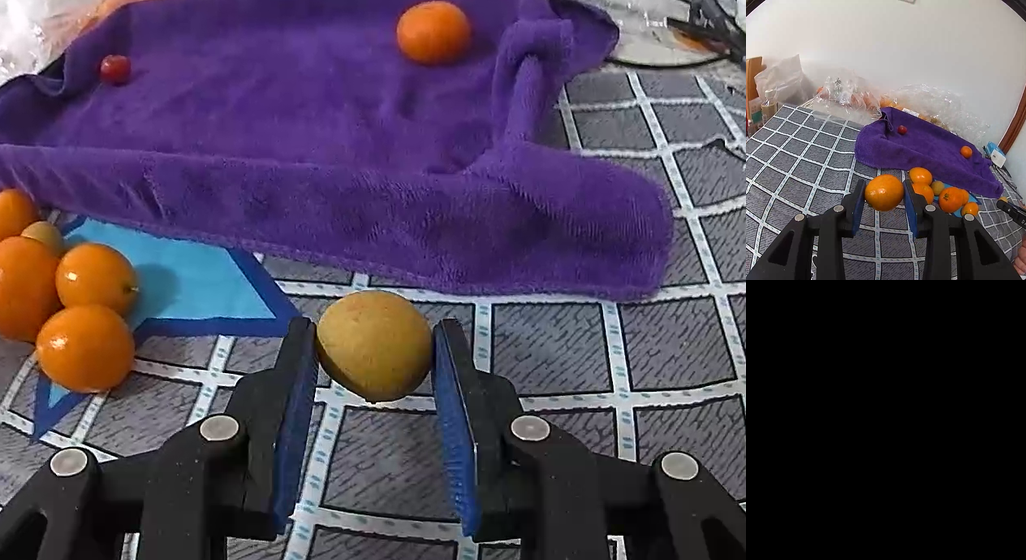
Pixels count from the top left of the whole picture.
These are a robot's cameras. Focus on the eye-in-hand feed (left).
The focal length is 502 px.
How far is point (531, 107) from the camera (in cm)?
18.1
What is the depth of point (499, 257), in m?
0.15
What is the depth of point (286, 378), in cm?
9.3
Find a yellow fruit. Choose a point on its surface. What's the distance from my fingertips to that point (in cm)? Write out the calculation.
Where the fingertips would meet: pixel (379, 343), depth ≈ 12.9 cm
Yellow fruit: pixel (375, 346), depth ≈ 10.6 cm
Ahead = object depth - fingertip depth = 10.6 - 12.9 = -2.3 cm
Right of the fingertips ≈ -0.1 cm
Down from the fingertips ≈ -0.6 cm
Distance = √(ahead² + right² + down²) = √((-2.3)² + (-0.1)² + (-0.6)²) = 2.4 cm
